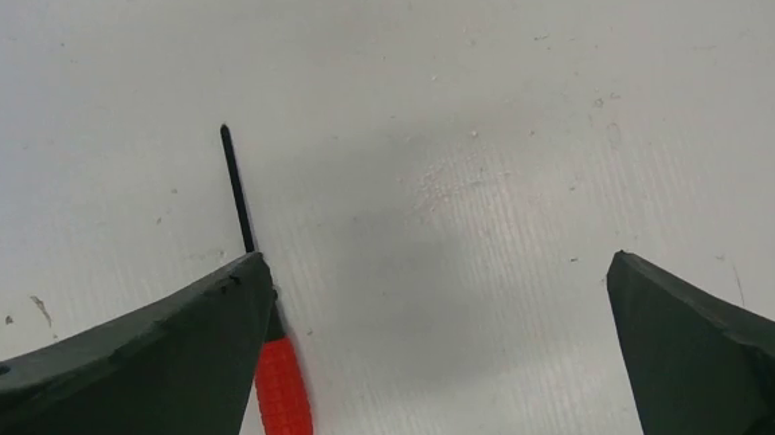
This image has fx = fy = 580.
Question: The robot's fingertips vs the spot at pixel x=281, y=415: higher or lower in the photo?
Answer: Higher

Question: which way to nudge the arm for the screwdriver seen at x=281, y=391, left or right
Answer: Left

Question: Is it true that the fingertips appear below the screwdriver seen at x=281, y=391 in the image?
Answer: No

